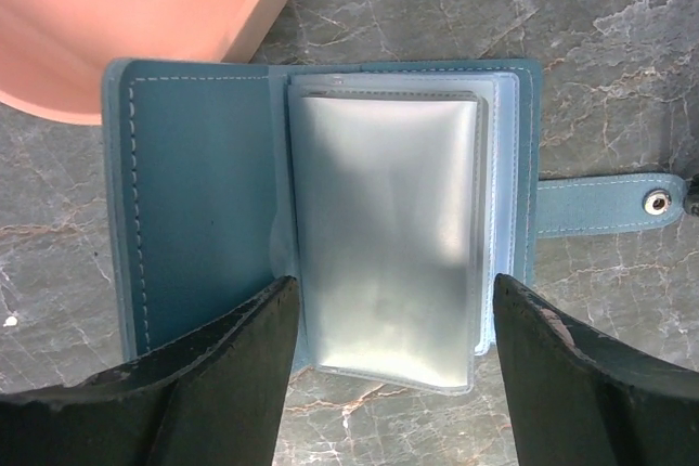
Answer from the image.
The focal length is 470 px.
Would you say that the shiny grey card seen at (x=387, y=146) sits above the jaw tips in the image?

Yes

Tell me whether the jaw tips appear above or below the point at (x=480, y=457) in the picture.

Above

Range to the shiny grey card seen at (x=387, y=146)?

Approx. 5.2 inches

